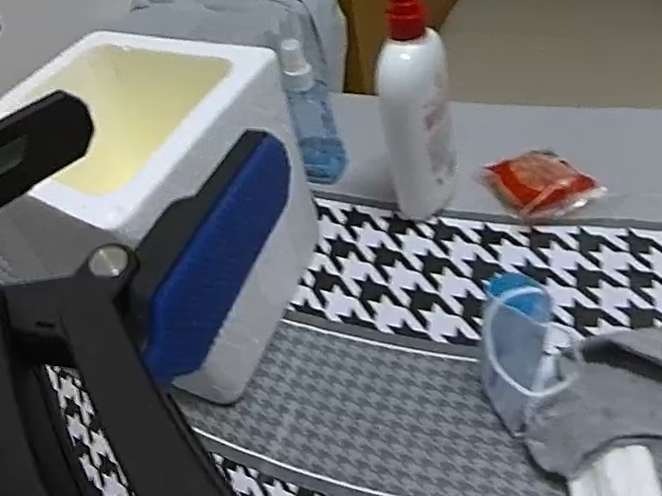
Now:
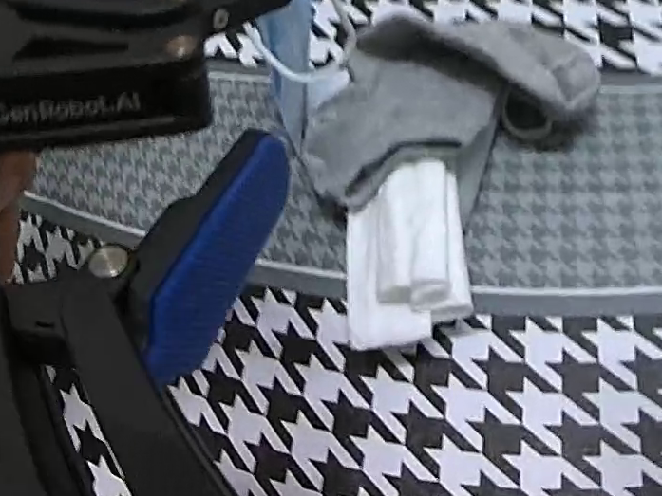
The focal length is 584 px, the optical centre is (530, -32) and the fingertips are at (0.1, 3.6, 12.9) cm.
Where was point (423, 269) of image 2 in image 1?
out of view
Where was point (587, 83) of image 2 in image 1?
out of view
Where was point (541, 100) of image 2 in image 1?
out of view
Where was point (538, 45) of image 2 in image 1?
out of view
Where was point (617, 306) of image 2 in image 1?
out of view
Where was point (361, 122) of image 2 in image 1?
[576, 419]
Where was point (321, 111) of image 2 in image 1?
[543, 411]
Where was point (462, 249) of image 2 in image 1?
out of view
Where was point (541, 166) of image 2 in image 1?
out of view
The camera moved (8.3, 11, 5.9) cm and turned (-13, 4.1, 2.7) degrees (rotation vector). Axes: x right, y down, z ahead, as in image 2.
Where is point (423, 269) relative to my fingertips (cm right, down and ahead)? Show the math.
Match in image 1: out of view, so can't triangulate
Depth ≈ 16.2 cm
Right of the camera ≈ -3.3 cm
Down from the camera ≈ 9.4 cm
Offset = (right, down, depth) − fingertips = (-3.3, 9.4, 16.2) − (0.1, 3.6, 12.9) = (-3.4, 5.8, 3.3) cm
Between the fingers? no
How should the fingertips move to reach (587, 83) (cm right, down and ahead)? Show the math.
Match in image 1: out of view, so can't triangulate
Depth ≈ 24.9 cm
Right of the camera = (x − centre x) × depth ÷ focal length = (587 − 530) × 24.9 ÷ 584 = 2.4 cm
Down from the camera = (y − centre y) × depth ÷ focal length = (83 − (-32)) × 24.9 ÷ 584 = 4.9 cm
Offset = (right, down, depth) − fingertips = (2.4, 4.9, 24.9) − (0.1, 3.6, 12.9) = (2.3, 1.3, 12.0) cm
Between the fingers? no
